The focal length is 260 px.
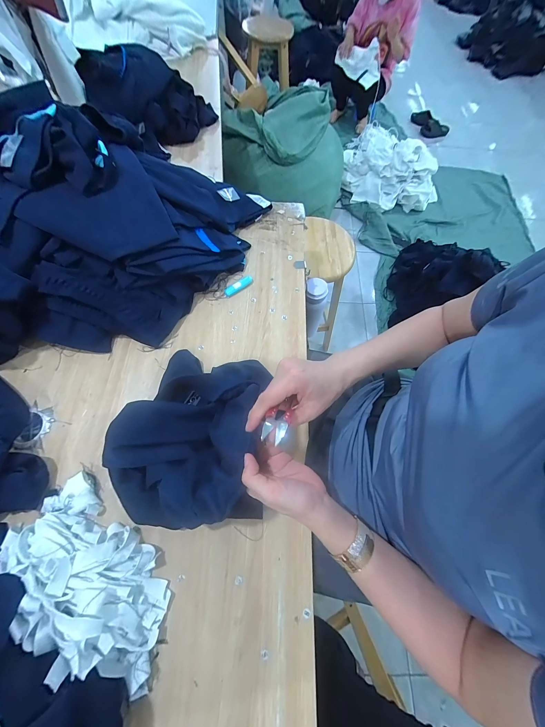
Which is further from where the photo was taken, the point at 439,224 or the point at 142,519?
the point at 439,224

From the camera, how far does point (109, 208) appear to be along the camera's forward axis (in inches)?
17.73

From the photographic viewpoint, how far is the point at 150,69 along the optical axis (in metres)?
0.748

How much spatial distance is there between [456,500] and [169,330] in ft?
1.691

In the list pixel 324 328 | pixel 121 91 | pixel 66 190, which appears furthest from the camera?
pixel 324 328

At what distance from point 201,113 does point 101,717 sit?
131.0 centimetres

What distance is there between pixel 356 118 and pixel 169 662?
117.25 inches

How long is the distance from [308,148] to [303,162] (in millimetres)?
61

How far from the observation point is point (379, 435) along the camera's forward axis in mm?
341

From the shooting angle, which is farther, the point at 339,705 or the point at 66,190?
the point at 339,705

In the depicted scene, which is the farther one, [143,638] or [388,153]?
[388,153]

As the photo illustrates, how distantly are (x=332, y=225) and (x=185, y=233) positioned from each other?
1.973ft

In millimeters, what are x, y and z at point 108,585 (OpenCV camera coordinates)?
(-222, 301, 355)

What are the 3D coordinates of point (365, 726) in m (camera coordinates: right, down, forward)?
(0.162, 0.633, 0.457)

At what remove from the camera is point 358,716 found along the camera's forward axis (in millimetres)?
468

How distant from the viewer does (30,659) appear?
30.7 centimetres

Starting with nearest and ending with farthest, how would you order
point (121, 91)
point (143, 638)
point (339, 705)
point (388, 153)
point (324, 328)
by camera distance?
point (143, 638) → point (339, 705) → point (121, 91) → point (324, 328) → point (388, 153)

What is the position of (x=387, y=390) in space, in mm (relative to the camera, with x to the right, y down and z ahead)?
(184, 43, 417)

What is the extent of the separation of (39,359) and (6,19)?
70.9 centimetres

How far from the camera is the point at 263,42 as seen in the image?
1.399 m

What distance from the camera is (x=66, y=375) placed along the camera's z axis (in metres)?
0.498

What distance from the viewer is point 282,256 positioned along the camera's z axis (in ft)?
2.052

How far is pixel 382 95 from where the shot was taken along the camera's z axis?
1.919 meters
